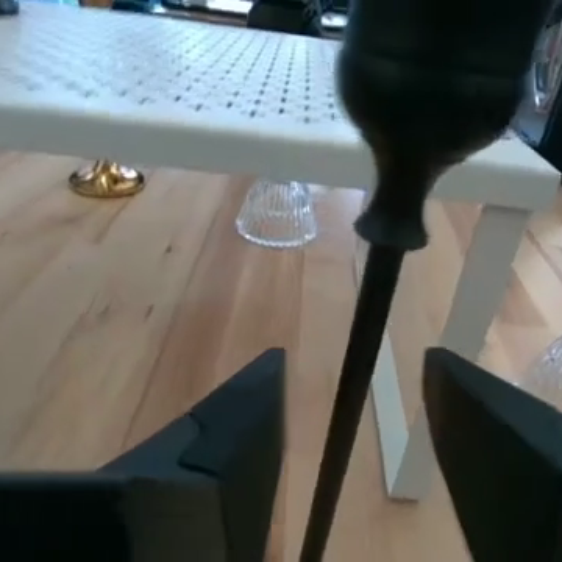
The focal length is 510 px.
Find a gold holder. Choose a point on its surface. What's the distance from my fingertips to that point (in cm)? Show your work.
Where the fingertips would meet: pixel (359, 376), depth ≈ 11.0 cm
Gold holder: pixel (106, 180), depth ≈ 51.2 cm
Ahead = object depth - fingertip depth = 51.2 - 11.0 = 40.2 cm
Right of the fingertips ≈ -21.9 cm
Down from the fingertips ≈ -12.8 cm
Distance = √(ahead² + right² + down²) = √(40.2² + (-21.9)² + (-12.8)²) = 47.5 cm
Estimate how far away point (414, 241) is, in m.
0.07
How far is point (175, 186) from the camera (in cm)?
55.3
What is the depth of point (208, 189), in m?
0.55
